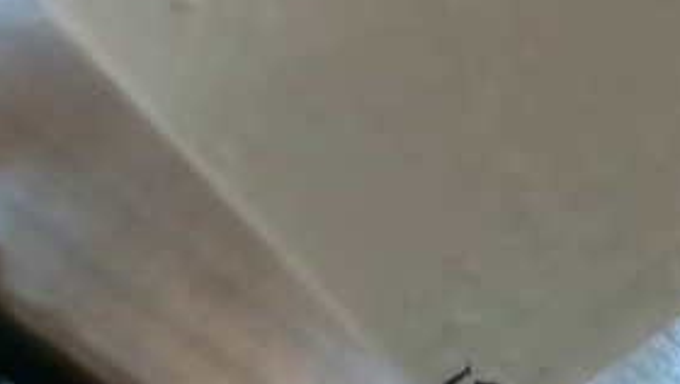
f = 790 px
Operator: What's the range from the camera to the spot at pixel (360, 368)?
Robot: 33.3 centimeters
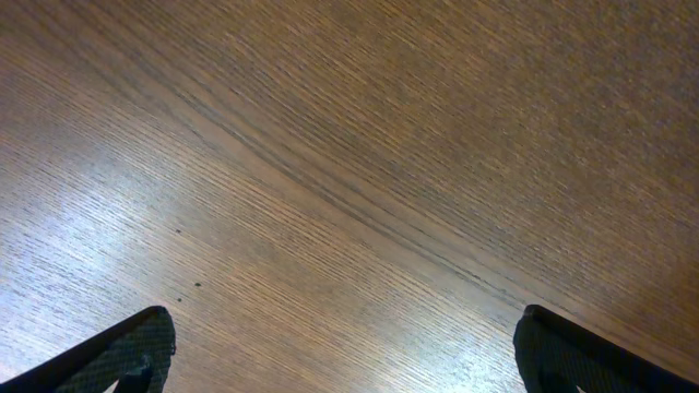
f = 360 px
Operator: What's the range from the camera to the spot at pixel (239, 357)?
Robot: 21.5 centimeters
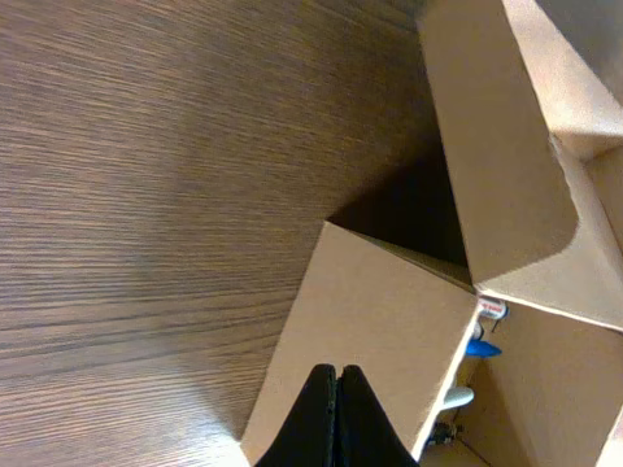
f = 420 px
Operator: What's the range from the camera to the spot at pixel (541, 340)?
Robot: 29.1 centimeters
